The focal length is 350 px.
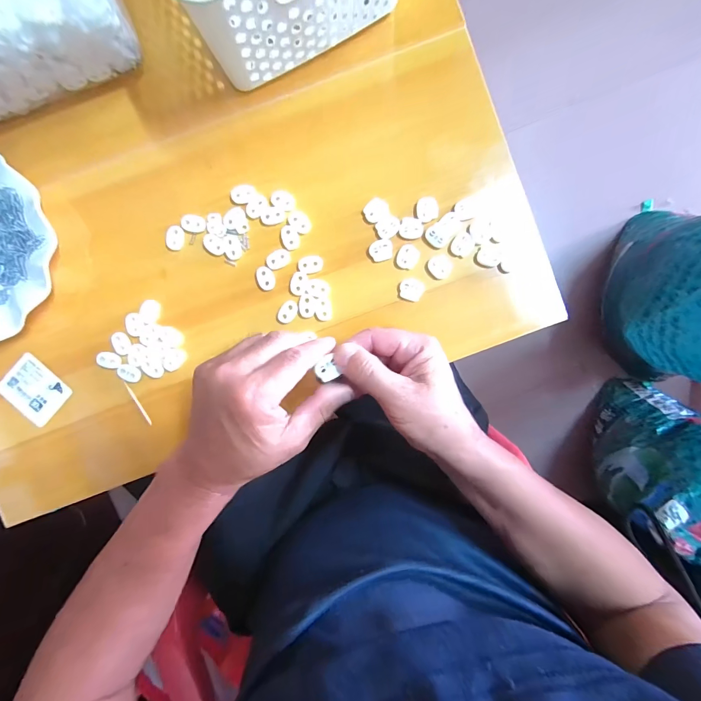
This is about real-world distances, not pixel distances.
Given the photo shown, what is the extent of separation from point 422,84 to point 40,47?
12.54 inches

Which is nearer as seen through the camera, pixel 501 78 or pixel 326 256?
pixel 326 256

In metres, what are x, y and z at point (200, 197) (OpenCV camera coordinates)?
(-0.147, -0.150, 0.338)

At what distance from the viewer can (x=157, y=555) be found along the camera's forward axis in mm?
252

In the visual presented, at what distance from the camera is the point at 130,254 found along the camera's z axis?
1.118 feet

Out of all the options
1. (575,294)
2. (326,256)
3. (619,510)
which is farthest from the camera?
(575,294)

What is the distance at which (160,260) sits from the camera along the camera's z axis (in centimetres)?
34.0

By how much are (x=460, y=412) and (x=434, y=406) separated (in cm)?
2.5

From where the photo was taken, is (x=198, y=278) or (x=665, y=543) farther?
(x=665, y=543)

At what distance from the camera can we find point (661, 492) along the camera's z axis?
1.950 feet

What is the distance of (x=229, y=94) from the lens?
33.5cm

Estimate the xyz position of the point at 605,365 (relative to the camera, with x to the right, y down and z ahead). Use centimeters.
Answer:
(61.4, 3.7, 83.1)

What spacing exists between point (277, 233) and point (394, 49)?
8.13 inches

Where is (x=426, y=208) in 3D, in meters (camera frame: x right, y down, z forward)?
(0.074, -0.138, 0.336)

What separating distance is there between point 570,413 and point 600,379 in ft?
0.365

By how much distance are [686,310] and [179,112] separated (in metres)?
0.743

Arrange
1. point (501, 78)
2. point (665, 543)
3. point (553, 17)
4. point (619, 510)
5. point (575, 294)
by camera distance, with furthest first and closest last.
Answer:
point (501, 78), point (553, 17), point (575, 294), point (619, 510), point (665, 543)

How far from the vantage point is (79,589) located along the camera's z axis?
0.264 m

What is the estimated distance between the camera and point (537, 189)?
3.587ft

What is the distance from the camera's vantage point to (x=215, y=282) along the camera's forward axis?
34.0 centimetres

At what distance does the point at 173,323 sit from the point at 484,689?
1.175 feet

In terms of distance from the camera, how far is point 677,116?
2.806ft

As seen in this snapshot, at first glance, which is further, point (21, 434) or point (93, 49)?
point (21, 434)
